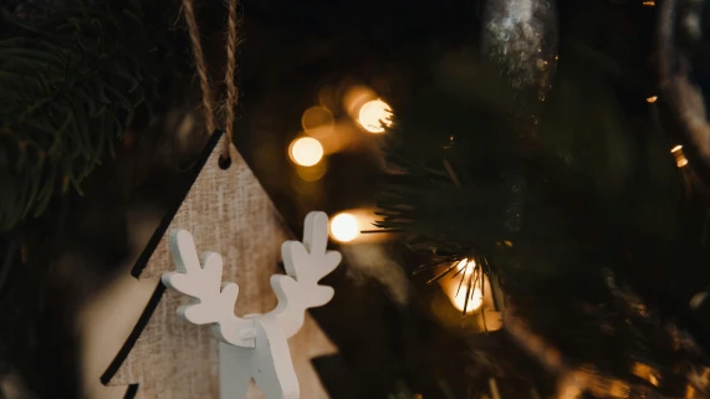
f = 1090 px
> Camera distance of the white reindeer figure? Measure in centimeters. Leave out the unit.
28
> Estimate depth: the antler at x=304, y=274. Measure in centimeters. Leave out the unit.
29
> What's the depth of the christmas tree ornament at x=226, y=353 in this frame? Measure in centimeters. Leave out the unit.
29
> please estimate depth for the surface at x=244, y=266
Measure in centimeters. Leave out the unit.
30
